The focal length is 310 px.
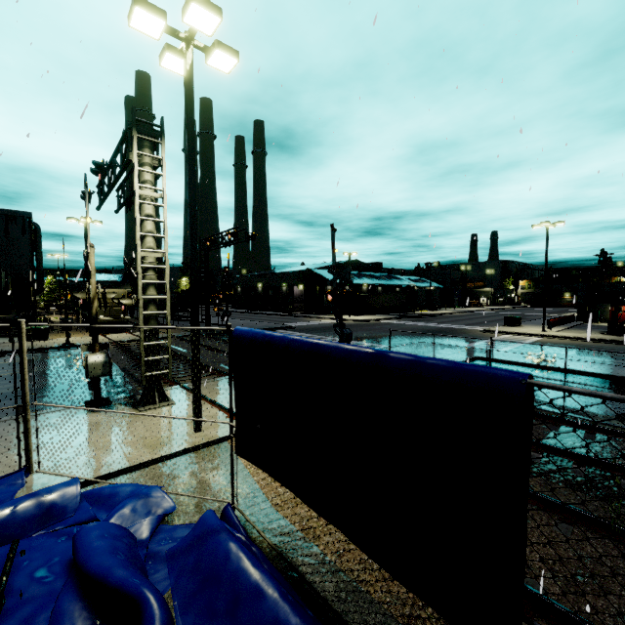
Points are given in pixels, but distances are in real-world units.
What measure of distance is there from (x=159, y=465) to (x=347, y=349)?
6.03 metres

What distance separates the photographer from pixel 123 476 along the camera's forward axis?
644cm

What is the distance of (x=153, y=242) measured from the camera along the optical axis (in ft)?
32.4

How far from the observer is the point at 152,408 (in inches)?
383

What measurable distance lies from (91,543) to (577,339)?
3262cm

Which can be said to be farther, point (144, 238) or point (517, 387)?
point (144, 238)

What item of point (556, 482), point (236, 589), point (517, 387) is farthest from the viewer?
point (556, 482)

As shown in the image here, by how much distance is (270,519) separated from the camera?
17.0ft

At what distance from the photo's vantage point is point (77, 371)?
1573cm

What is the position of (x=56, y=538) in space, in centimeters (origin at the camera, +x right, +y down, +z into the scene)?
(-383, 338, 467)

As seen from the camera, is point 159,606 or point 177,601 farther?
point 177,601

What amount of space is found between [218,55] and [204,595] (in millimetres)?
10862

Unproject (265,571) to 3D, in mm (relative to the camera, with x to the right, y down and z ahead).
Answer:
(-565, 3092, 3727)

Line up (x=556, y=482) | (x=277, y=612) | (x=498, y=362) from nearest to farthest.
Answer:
(x=277, y=612) → (x=556, y=482) → (x=498, y=362)

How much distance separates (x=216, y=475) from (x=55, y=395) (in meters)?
9.71

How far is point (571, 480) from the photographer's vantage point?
20.0 feet

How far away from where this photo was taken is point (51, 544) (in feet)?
14.9

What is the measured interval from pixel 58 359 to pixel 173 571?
1969cm

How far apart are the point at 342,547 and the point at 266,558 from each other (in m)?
1.11

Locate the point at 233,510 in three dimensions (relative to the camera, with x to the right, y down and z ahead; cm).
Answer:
(-133, 335, 529)

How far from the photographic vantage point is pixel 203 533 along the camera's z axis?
4375mm

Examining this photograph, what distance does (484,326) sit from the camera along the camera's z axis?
119ft

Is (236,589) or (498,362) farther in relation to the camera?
(498,362)
